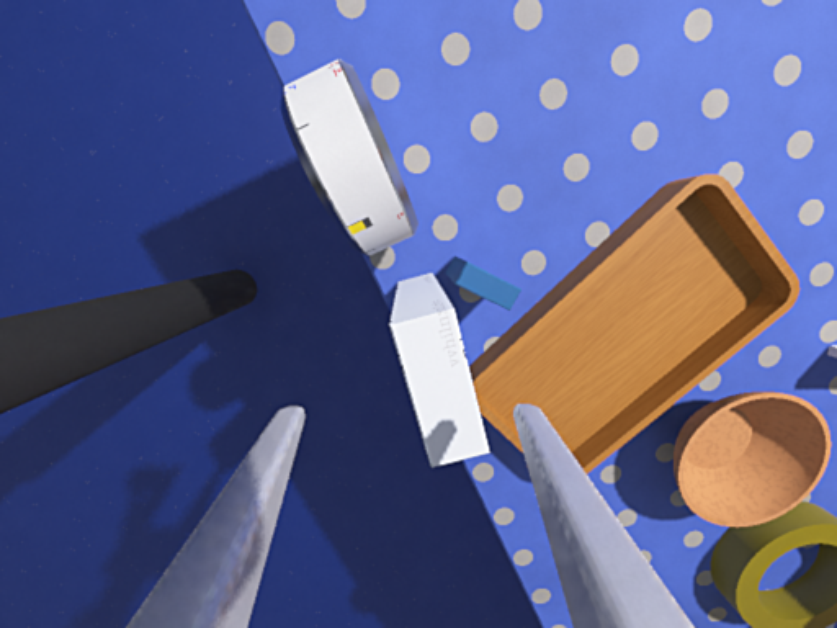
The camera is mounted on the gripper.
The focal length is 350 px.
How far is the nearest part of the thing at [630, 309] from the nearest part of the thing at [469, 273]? Approximately 28 mm.
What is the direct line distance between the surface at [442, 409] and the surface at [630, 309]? Approximately 177 mm.
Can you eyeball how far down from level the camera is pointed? Approximately 77°.
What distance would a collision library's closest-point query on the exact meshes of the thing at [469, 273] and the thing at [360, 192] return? Approximately 30 mm.
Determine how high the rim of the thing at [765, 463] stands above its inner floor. Approximately 29 mm.
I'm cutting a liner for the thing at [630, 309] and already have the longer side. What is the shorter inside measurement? Approximately 99 mm.
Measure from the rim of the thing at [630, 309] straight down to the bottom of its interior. Approximately 18 mm.
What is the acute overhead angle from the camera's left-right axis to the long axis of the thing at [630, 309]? Approximately 45°.
